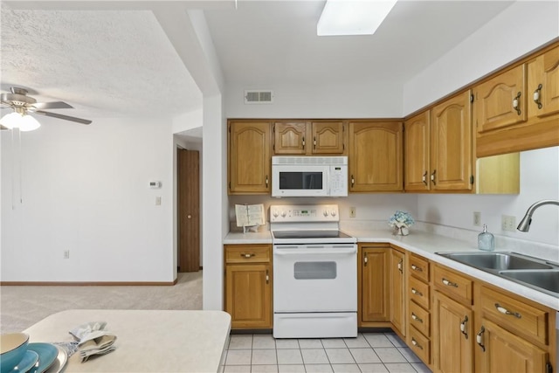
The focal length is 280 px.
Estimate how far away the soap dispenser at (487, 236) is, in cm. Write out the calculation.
Endpoints: (486, 224), (486, 251)
Physical size ≈ 18.7 cm
Apparent size = 251 − 224 = 27 px
Depth = focal length × physical size ÷ apparent size = 280 × 18.7 ÷ 27 = 193.9 cm
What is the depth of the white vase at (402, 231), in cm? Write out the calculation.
Endpoints: (392, 231), (409, 231)
Physical size ≈ 16.3 cm
Apparent size = 409 − 392 = 17 px
Depth = focal length × physical size ÷ apparent size = 280 × 16.3 ÷ 17 = 268.5 cm
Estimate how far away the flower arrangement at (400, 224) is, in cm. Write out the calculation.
Endpoints: (401, 210), (401, 235)
Physical size ≈ 24.7 cm
Apparent size = 235 − 210 = 25 px
Depth = focal length × physical size ÷ apparent size = 280 × 24.7 ÷ 25 = 276.6 cm
